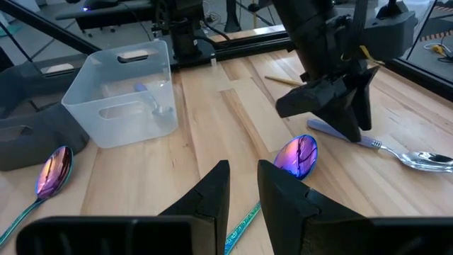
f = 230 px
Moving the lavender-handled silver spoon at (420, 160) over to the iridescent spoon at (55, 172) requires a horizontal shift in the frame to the left.
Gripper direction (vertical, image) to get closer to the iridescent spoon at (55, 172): down.
